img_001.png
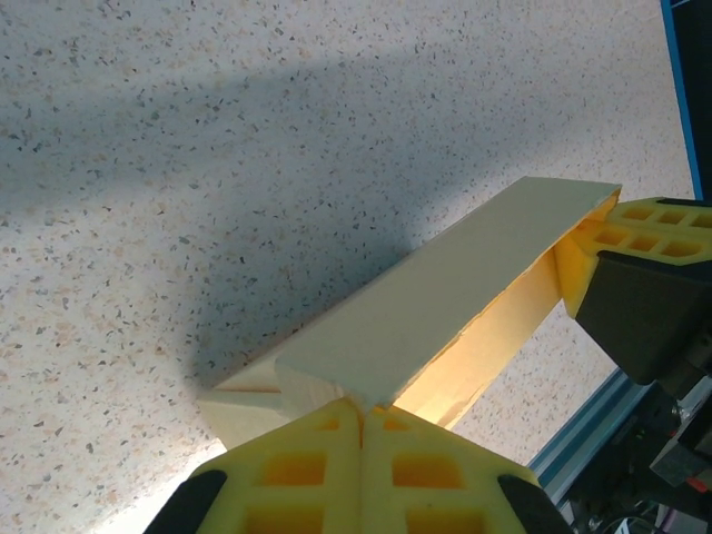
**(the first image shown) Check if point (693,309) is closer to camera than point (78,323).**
Yes.

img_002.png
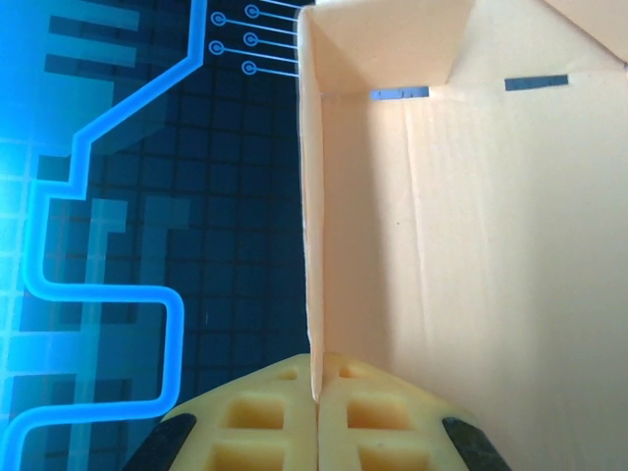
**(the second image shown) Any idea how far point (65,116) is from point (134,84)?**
Around 7.8 cm.

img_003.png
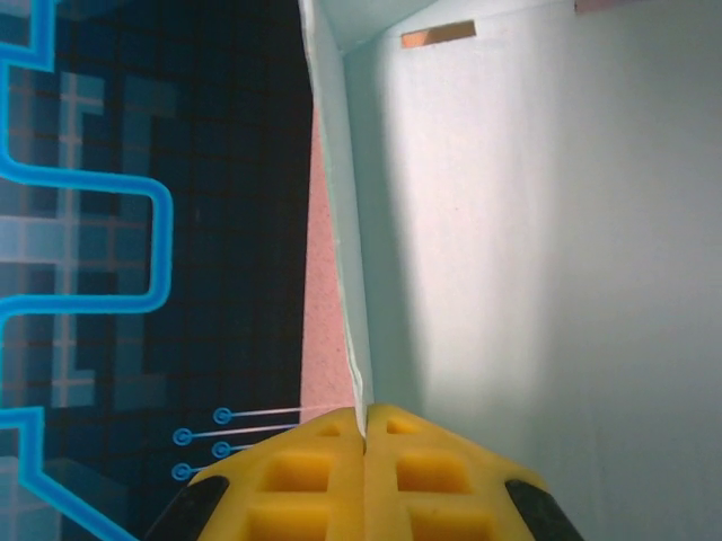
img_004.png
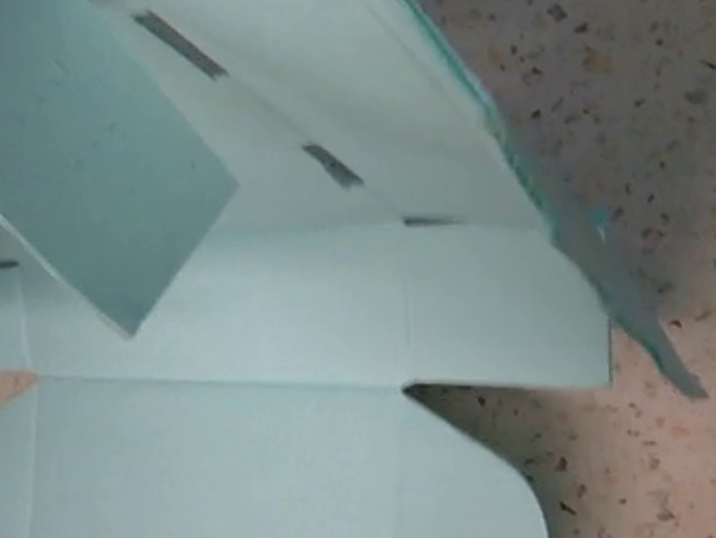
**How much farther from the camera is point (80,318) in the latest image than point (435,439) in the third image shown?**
18.5 cm.

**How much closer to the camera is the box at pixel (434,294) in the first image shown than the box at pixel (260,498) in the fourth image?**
9.4 cm.

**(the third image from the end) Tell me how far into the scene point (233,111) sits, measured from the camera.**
Around 44.3 cm.

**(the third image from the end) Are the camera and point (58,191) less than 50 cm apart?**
Yes.

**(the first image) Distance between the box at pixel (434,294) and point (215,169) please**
Around 13.6 cm.

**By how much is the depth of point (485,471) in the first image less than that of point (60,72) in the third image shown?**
33.1 cm.

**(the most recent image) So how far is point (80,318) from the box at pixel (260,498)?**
Around 8.6 cm.

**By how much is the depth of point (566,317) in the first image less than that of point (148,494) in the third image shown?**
6.7 cm.

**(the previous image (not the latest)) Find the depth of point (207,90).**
Around 44.4 cm.

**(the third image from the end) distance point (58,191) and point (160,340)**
Around 18.4 cm.

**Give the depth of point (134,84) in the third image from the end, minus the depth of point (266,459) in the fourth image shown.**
19.2 cm.

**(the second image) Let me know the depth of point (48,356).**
Around 36.8 cm.

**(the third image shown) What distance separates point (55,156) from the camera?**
Around 39.6 cm.

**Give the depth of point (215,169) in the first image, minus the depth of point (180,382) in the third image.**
-23.4 cm.

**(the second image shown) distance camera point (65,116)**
Around 39.5 cm.

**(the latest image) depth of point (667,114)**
Around 20.3 cm.

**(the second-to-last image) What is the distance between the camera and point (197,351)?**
Around 45.1 cm.

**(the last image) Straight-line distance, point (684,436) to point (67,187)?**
Around 14.1 cm.

